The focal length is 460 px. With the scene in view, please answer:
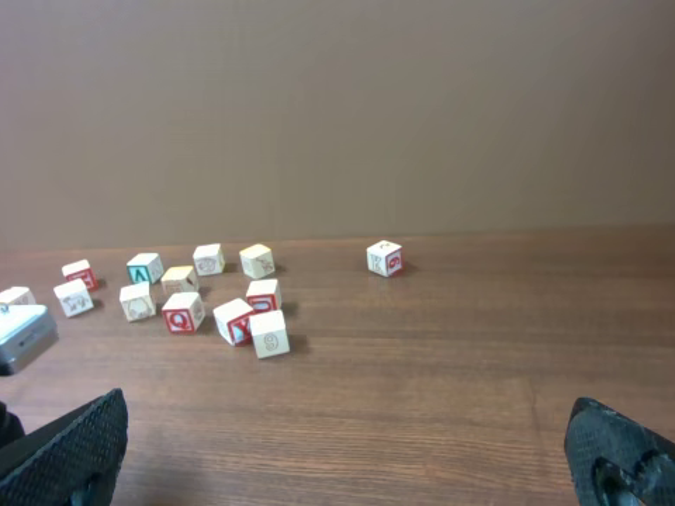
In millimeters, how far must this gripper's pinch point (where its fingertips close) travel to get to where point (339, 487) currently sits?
229

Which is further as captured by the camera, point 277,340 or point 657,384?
point 277,340

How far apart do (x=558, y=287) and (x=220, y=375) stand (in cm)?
34.9

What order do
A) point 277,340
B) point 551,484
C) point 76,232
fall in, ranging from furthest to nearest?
point 76,232 > point 277,340 > point 551,484

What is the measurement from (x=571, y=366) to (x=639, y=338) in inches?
2.94

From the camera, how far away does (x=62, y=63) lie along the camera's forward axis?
60.1 cm

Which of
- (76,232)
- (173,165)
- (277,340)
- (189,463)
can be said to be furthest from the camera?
(76,232)

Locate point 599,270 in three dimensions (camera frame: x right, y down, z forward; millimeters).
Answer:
(287, 19, 490)

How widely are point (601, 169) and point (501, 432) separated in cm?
39.5

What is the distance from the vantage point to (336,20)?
0.528 meters

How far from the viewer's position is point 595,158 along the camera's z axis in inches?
21.70

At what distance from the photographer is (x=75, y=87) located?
61.3 centimetres

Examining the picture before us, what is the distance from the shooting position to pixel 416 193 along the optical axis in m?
0.608

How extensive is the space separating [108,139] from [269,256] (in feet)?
0.971

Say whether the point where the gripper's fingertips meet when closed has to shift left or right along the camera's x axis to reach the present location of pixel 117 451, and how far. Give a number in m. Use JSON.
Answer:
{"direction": "left", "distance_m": 0.047}

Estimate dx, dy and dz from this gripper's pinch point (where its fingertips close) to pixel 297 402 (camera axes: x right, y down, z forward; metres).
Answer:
(-0.034, 0.085, 0.270)

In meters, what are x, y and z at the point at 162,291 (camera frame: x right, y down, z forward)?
(-0.214, 0.047, 0.562)

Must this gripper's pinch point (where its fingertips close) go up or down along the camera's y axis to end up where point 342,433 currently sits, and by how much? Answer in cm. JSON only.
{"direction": "down", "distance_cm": 9.7}

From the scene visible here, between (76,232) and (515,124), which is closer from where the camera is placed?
(515,124)

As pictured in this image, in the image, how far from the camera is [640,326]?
1.303 ft

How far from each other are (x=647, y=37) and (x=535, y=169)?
17.8cm

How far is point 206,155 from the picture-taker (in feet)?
2.062

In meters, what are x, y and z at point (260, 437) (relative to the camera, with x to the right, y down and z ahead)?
(-0.056, 0.136, 0.336)

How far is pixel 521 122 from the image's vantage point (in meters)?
0.547

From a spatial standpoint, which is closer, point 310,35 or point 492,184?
point 310,35

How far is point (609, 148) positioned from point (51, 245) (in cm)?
82.1

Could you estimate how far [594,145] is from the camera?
1.788ft
